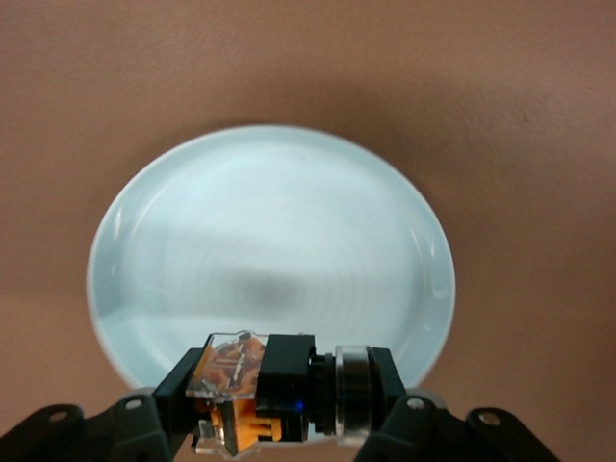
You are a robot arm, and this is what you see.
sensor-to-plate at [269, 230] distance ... 19.1 cm.
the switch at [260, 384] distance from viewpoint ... 12.3 cm.
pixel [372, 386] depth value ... 12.6 cm.
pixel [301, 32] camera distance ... 16.1 cm.
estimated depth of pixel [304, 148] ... 16.9 cm.
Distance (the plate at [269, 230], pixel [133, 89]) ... 9.0 cm.
